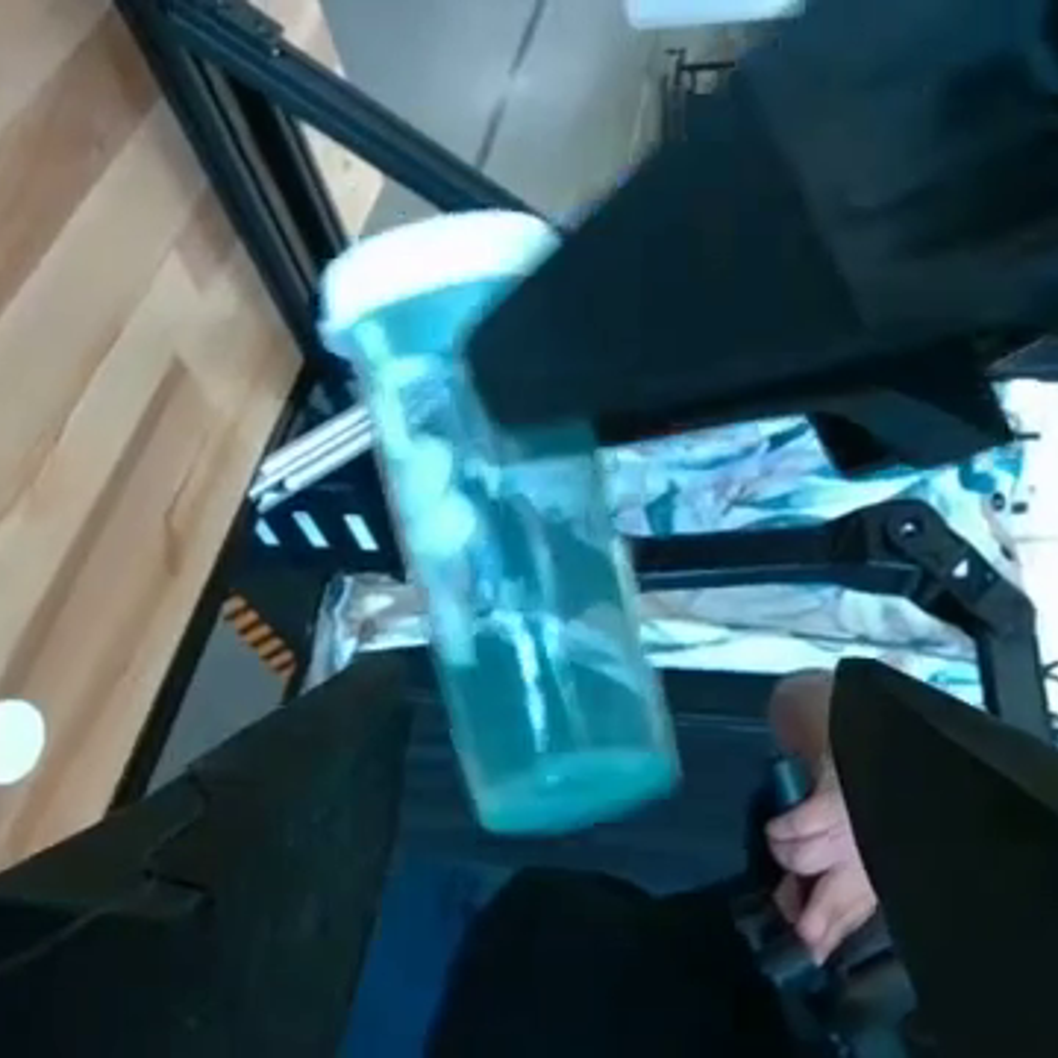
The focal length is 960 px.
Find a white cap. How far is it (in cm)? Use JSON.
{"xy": [7, 724], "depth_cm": 30.9}
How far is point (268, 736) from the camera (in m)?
0.08
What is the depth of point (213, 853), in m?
0.06
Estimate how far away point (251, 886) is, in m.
0.06
